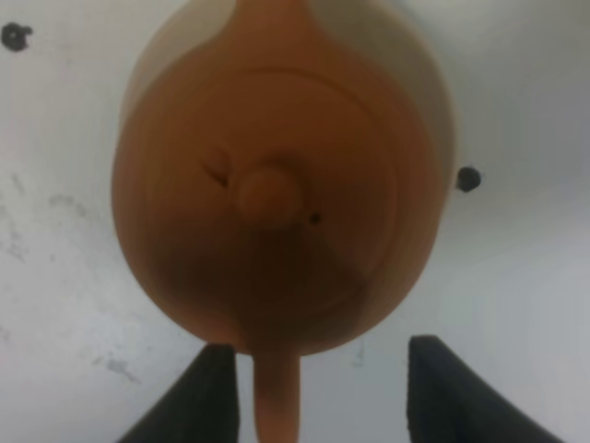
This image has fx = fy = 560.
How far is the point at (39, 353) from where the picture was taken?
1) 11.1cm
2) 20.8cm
2
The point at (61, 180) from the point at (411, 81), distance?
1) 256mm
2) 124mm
2
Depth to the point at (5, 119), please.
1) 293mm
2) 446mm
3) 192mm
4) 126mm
3
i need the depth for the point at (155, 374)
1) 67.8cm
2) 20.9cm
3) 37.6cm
2
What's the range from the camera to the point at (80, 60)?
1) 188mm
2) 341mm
1
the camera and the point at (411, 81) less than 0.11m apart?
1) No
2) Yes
1
